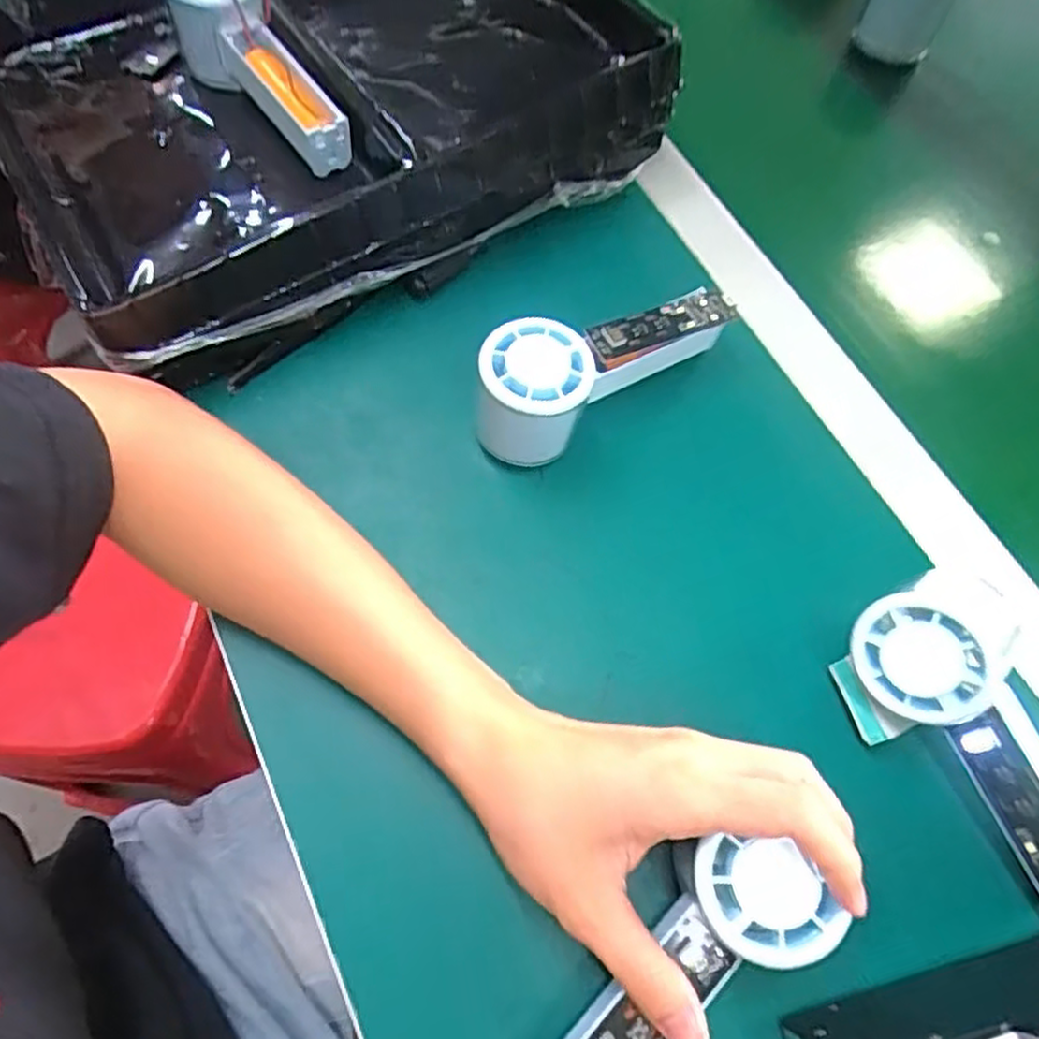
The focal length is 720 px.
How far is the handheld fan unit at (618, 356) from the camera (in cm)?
39.1
